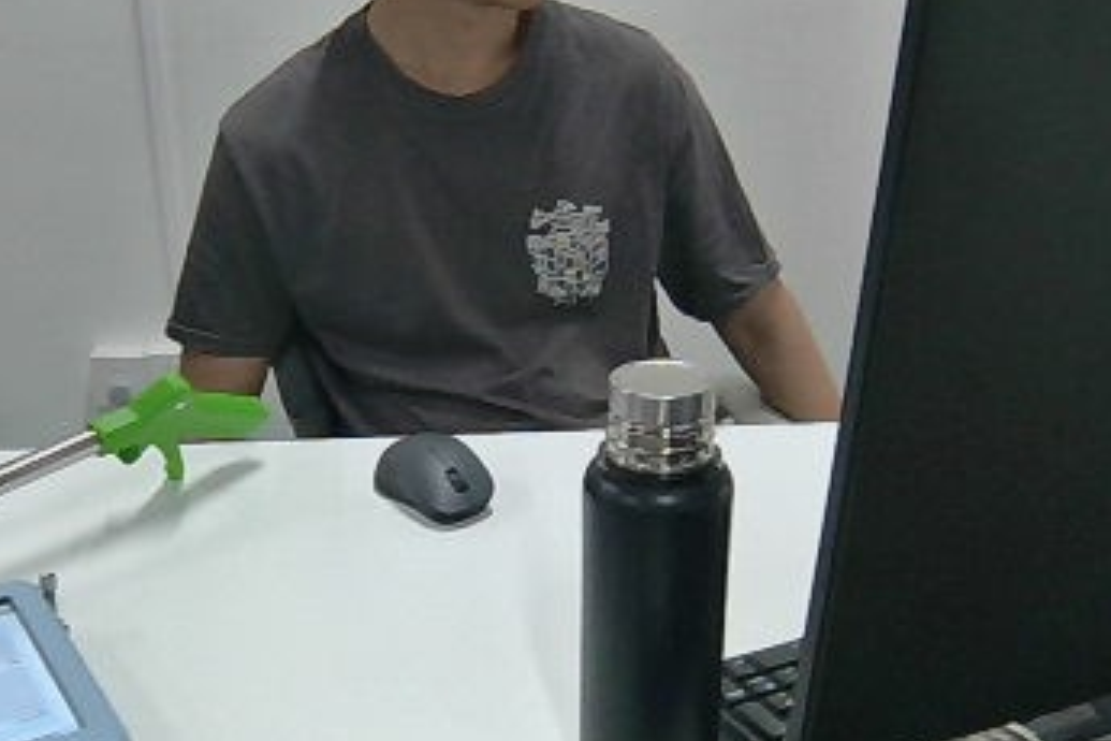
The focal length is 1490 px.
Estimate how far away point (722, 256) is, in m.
1.425
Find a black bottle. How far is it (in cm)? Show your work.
Position in the image: (655, 555)
Edges: (585, 588), (724, 590)
Apparent span = √((724 - 585)² + (590 - 588)²) = 139 px
Real span ≈ 6.4 cm
Depth = focal length × real span / apparent span = 1490 × 6.4 / 139 = 68.6 cm
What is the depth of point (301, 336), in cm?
145.5
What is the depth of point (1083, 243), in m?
0.478
